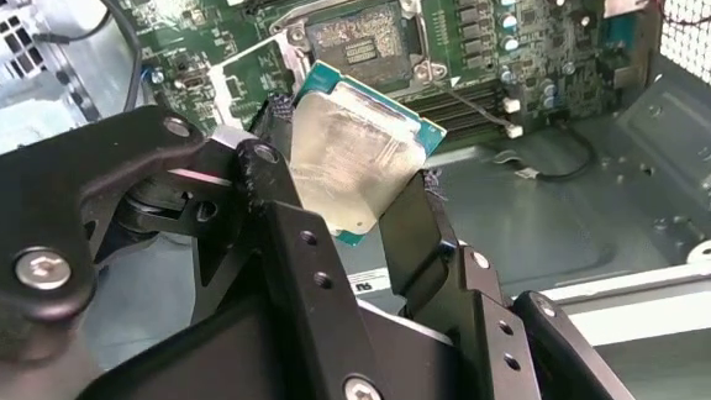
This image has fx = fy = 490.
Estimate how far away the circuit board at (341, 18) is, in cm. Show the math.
Physical span ≈ 30.5 cm
Edges: (132, 18), (636, 18)
Span in pixels = 636 - 132 = 504 px
Depth = focal length × physical span / span in pixels = 490 × 30.5 / 504 = 29.7 cm
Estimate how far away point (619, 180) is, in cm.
28.4
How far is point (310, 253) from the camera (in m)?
0.084
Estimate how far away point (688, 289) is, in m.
0.224
